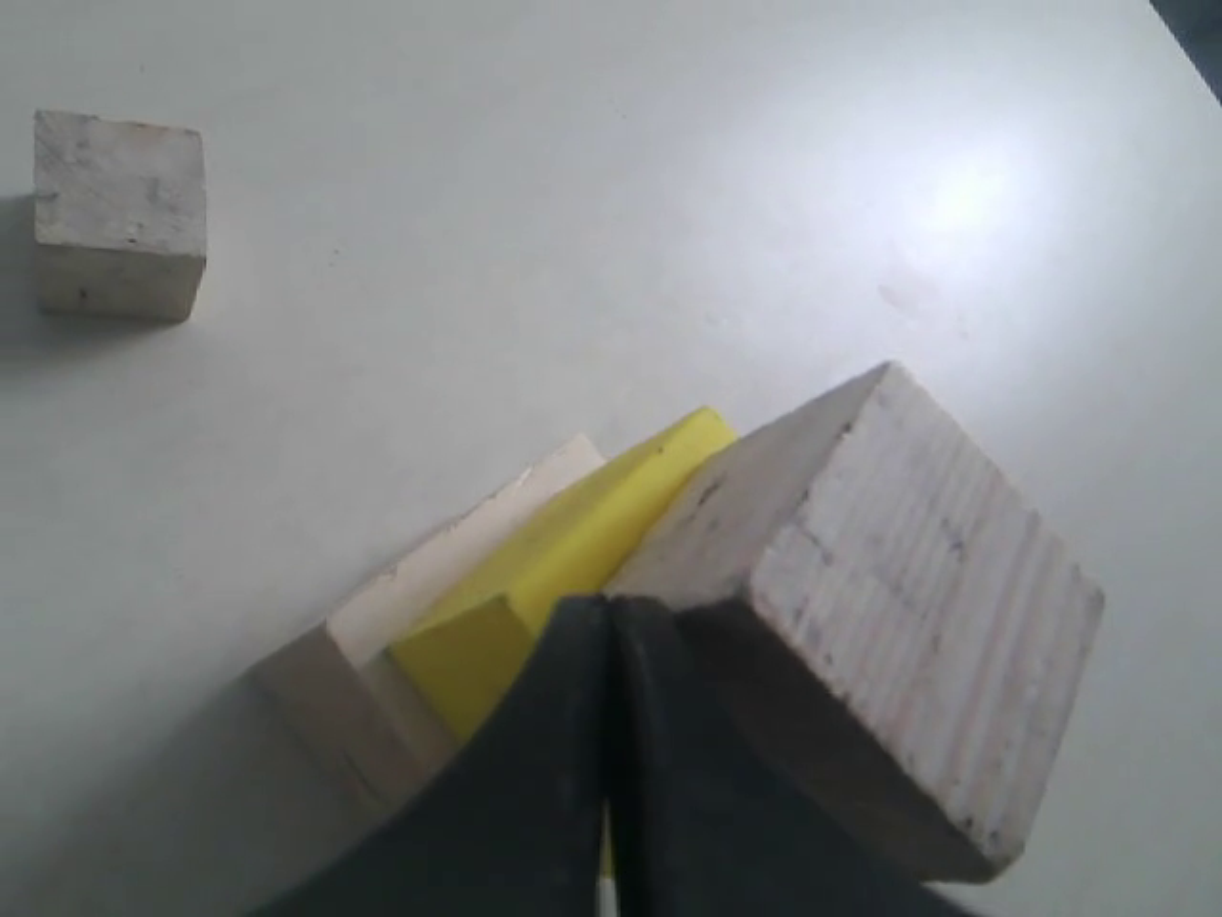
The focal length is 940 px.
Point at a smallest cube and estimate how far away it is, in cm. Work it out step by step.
Position in the image: (121, 213)
Opposite edges: (116, 316), (122, 121)
Size in pixels = √((122 − 116)² + (316 − 121)²) = 195 px
Real size ≈ 5.3 cm
Distance from the camera = focal length × real size ÷ size in pixels = 940 × 5.3 ÷ 195 = 25.5 cm
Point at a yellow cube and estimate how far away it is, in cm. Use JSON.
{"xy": [556, 575], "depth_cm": 15.4}
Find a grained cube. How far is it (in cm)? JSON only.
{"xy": [879, 595], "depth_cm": 12.2}
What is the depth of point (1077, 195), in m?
0.565
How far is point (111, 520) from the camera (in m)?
0.252
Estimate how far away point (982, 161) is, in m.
0.526
